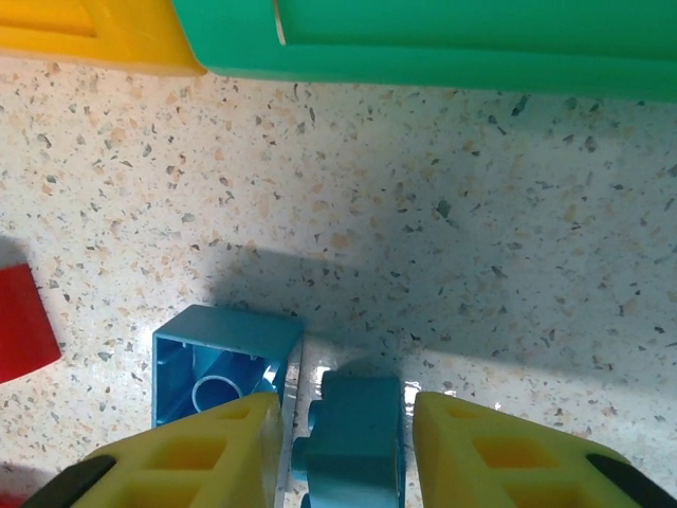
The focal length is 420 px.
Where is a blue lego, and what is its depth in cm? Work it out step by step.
Position in the image: (213, 339)
Edge pixels: (153, 365), (286, 365)
Apparent size = 286 - 153 = 133 px
Real size: about 3.4 cm
Depth = focal length * real size / apparent size = 420 * 3.4 / 133 = 10.7 cm
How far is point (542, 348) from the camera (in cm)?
10.5
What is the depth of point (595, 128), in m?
0.09
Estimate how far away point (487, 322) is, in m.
0.11
